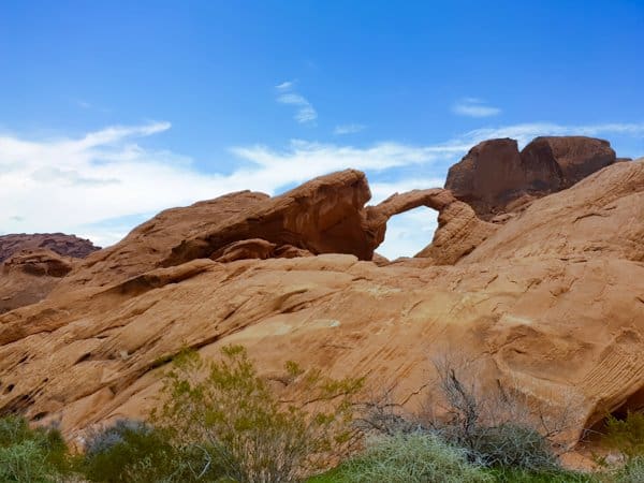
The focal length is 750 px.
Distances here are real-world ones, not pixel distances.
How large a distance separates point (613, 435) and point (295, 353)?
18.0ft

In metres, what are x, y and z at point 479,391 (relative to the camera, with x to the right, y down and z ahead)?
(2.45, 2.33, 11.70)

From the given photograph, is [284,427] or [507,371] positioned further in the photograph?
[507,371]

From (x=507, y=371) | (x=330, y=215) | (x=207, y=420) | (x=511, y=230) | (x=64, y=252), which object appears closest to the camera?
(x=207, y=420)

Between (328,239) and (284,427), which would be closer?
(284,427)

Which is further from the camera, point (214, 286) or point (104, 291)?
point (104, 291)

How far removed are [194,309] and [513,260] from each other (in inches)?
273

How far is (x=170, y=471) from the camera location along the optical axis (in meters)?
9.91

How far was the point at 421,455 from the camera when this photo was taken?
8773 mm

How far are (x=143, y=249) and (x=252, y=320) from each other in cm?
1208

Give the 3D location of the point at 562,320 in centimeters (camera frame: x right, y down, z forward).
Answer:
(412, 135, 1286)

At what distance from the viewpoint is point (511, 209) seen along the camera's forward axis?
3794cm

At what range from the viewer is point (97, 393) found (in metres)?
15.7

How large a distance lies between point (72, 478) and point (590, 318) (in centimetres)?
883

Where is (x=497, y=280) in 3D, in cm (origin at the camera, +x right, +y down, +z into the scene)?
(328, 73, 1402)

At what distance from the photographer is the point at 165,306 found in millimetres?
17719

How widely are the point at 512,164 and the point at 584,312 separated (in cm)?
3466

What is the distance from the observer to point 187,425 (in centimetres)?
1015

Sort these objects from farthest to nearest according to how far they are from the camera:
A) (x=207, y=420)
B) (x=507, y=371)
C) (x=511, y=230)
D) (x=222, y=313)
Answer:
1. (x=511, y=230)
2. (x=222, y=313)
3. (x=507, y=371)
4. (x=207, y=420)

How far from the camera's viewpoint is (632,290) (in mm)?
13414

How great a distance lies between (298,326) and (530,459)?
18.2 feet

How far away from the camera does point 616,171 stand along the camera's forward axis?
18.8 metres

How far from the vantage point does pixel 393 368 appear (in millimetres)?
12656
